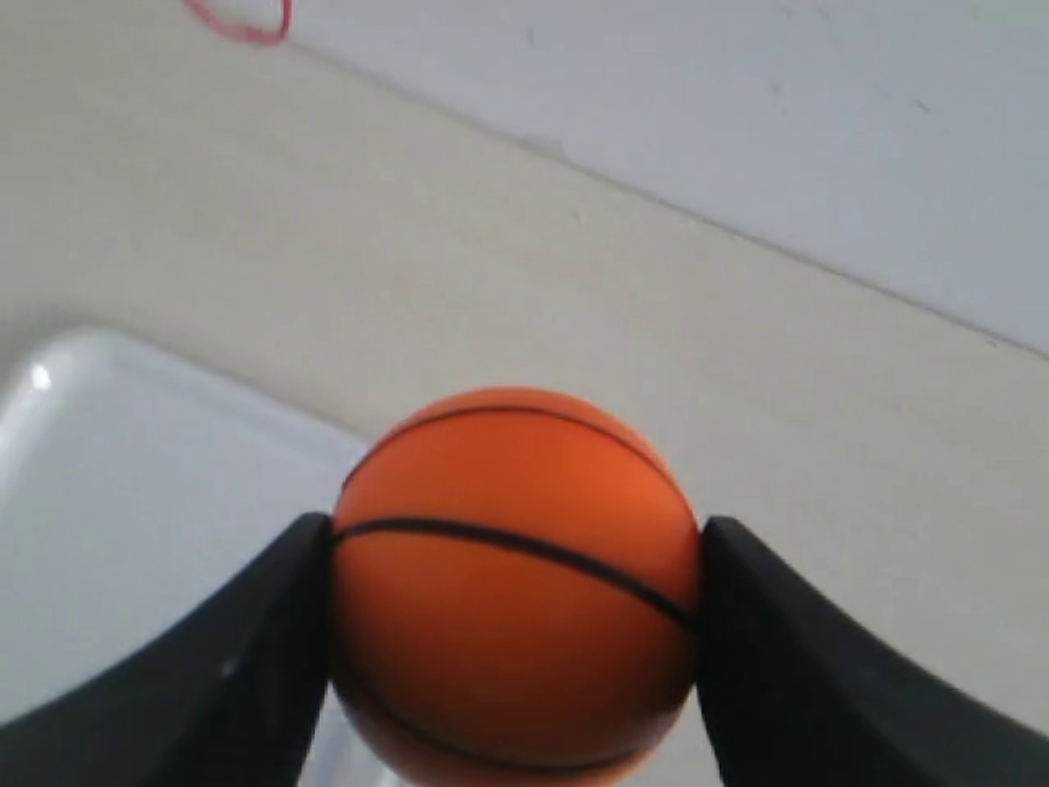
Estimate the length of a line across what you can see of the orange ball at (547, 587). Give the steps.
True size ≈ 4.8 cm
Edges: (333, 587), (699, 587)
Size in pixels = 699 - 333 = 366 px
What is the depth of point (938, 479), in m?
0.341
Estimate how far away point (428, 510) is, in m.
0.101
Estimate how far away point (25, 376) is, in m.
0.341
